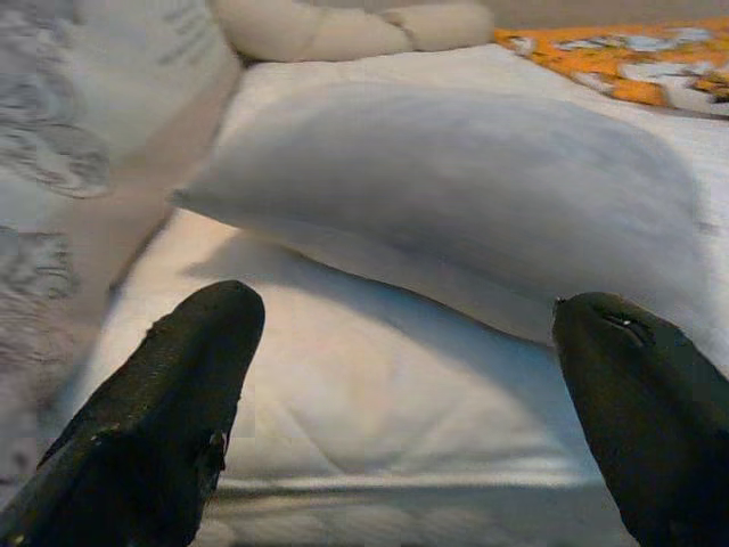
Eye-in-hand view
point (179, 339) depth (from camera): 7.4 cm.
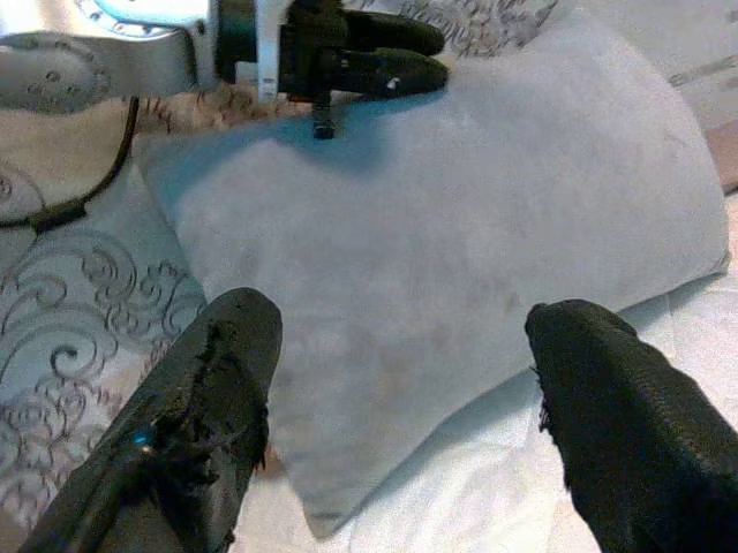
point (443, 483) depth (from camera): 27.6 cm.
